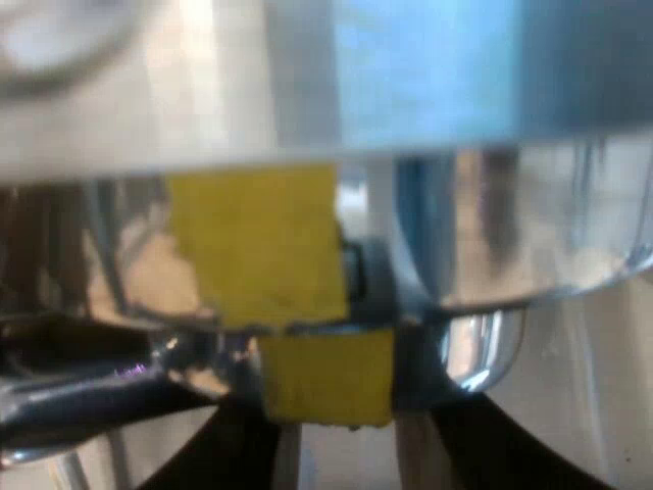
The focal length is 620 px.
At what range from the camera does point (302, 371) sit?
7.8 centimetres
